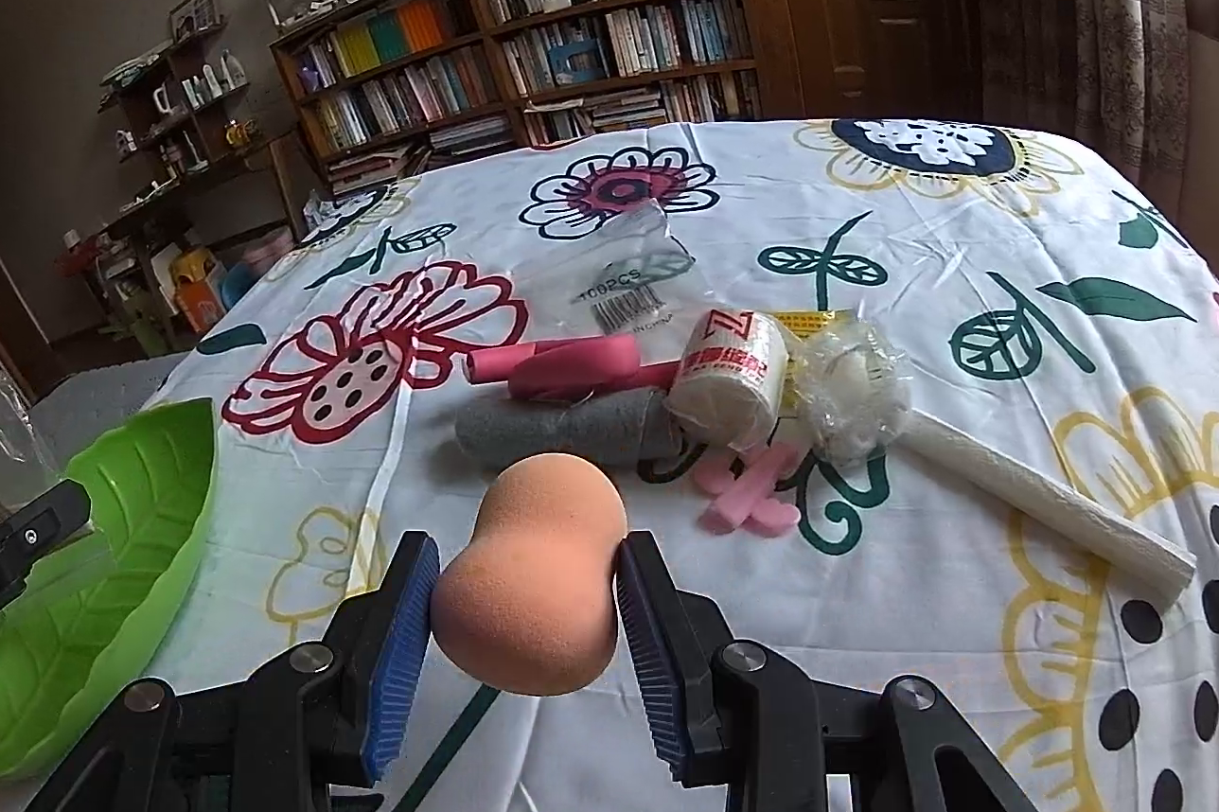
Two claims: the white gauze roll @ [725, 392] is to the left of the peach makeup sponge, or the white gauze roll is to the right of the peach makeup sponge, from the camera's view. Which direction appears in the true claim: right or left?
Right.
To close the gap between the white gauze roll and the peach makeup sponge by moving only the peach makeup sponge, which way should the arm slide it in the image, left or right?
Right.
